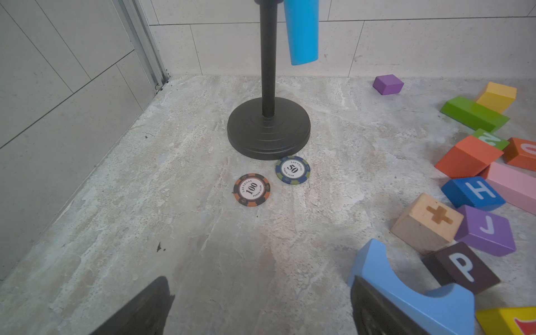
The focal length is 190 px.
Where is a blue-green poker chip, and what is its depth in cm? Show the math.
Pixel: (293, 169)
Edge pixels: (276, 163), (309, 176)
Size in pixels = sqrt((309 - 276)**2 + (176 - 163)**2) = 35 px
Real size ~ 3.9 cm
Depth = focal length * real size / size in pixels = 190 * 3.9 / 35 = 21.2 cm
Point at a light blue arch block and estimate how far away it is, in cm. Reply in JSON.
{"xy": [442, 310], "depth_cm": 10.8}
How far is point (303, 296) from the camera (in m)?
0.141
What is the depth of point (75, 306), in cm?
14.4
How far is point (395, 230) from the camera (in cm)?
16.1
